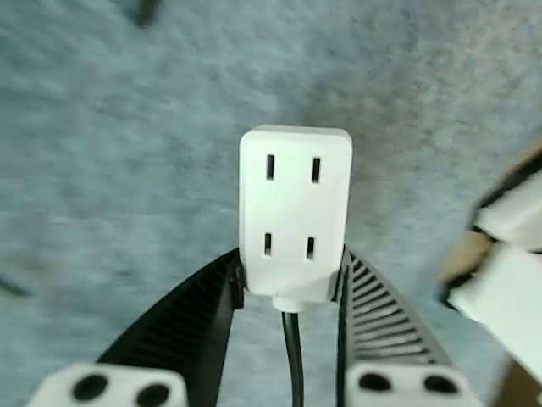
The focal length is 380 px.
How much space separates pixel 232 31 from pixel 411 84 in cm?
8.1

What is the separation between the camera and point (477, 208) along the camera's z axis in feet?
0.737

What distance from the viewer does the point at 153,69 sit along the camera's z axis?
141 millimetres

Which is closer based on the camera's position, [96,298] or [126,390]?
[126,390]

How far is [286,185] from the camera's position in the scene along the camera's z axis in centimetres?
11.3

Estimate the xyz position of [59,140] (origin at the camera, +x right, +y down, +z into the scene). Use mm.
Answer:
(-77, -22, 146)

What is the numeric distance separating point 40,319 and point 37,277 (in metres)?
0.026

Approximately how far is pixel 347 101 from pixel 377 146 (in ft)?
0.095

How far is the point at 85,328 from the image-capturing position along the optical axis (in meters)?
0.193

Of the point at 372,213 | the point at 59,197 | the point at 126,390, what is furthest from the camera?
the point at 372,213

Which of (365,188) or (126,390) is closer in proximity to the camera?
(126,390)

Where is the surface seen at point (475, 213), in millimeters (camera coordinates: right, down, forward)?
(124, 8, 226)

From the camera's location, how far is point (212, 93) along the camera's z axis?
15.0 centimetres

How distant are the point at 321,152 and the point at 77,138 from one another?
9.5 cm

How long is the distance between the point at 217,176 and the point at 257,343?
0.362 feet

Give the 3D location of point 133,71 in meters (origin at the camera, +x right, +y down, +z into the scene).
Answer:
(-0.047, -0.046, 0.139)

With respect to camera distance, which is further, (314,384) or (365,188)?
(314,384)

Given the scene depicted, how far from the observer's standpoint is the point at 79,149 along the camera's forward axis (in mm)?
149

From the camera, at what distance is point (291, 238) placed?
0.387ft

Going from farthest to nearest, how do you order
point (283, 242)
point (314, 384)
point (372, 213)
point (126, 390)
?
point (314, 384) → point (372, 213) → point (283, 242) → point (126, 390)

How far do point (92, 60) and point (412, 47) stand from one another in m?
0.124

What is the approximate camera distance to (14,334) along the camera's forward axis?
7.25 inches

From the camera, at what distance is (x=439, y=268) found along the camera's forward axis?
24.4 cm
